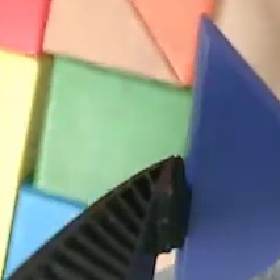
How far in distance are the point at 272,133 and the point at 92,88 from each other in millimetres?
52

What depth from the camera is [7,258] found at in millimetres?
173

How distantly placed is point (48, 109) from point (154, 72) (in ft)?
0.09

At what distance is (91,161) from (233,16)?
0.05m

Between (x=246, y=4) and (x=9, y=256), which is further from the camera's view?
(x=9, y=256)

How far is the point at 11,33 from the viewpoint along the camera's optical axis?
148mm

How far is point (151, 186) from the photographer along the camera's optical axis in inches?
4.61

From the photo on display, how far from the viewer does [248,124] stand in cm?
11.5

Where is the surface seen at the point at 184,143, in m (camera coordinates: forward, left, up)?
(0.147, -0.011, -0.001)

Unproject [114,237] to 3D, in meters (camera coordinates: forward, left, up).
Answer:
(0.106, 0.004, -0.017)

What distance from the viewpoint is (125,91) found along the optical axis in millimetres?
147

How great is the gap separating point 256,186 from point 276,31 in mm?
43

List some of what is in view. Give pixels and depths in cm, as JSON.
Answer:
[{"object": "green square", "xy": [105, 132], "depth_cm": 15.1}, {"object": "dark blue triangle", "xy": [248, 166], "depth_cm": 11.8}]

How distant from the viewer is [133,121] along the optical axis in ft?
0.49

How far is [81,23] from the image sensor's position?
143 millimetres

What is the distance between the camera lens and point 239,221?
0.12 meters
